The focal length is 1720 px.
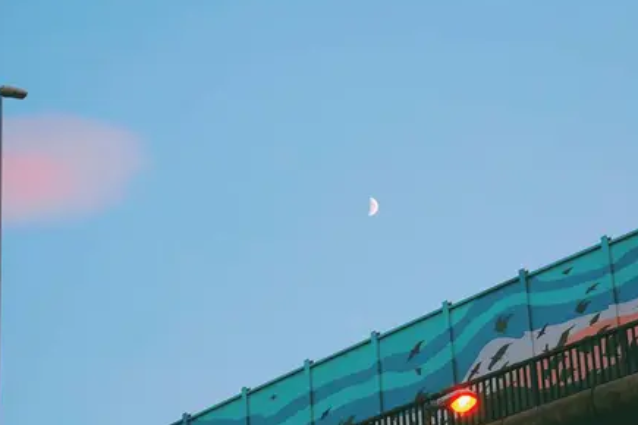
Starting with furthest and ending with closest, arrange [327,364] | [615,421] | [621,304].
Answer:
[327,364]
[621,304]
[615,421]

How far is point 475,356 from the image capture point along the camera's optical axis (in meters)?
46.8

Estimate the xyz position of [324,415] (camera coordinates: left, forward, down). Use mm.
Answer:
(-172, 50604, 5975)

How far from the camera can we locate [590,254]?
4479 centimetres

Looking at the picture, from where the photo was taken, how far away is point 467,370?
4686cm

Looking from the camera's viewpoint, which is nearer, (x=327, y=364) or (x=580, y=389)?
(x=580, y=389)

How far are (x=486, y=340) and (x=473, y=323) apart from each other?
0.71 metres

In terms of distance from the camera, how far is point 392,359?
49067mm

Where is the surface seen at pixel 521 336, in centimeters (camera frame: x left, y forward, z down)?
(-539, 4582, 330)

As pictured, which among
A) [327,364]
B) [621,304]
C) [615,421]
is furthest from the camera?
[327,364]

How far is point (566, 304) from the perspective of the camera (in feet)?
147

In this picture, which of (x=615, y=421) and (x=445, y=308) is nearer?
(x=615, y=421)

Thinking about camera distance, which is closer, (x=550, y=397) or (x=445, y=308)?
(x=550, y=397)

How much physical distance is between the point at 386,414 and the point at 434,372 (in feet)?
18.9

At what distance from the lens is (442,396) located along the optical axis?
41.3m

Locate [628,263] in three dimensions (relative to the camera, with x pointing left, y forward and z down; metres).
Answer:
(-7.84, 43.53, 1.28)

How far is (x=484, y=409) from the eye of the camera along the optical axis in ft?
130

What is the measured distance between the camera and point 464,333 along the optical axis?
47397 mm

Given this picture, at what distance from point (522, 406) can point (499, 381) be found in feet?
5.92

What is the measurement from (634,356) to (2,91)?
15887 mm

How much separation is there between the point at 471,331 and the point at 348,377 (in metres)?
4.82

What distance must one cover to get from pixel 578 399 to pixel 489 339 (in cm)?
1004

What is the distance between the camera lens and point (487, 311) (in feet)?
154
